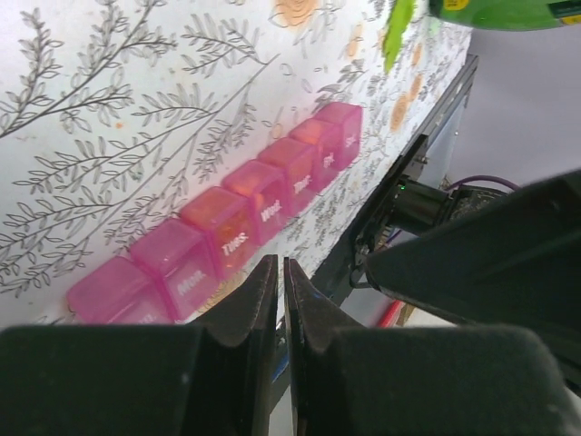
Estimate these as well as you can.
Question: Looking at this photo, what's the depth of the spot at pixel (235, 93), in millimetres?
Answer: 168 millimetres

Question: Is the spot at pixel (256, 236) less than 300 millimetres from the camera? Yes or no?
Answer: yes

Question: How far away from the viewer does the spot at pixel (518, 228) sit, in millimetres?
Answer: 134 millimetres

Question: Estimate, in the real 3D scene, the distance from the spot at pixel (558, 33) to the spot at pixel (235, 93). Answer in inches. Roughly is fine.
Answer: 21 inches

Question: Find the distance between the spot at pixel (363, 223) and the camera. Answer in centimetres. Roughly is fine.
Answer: 39 centimetres

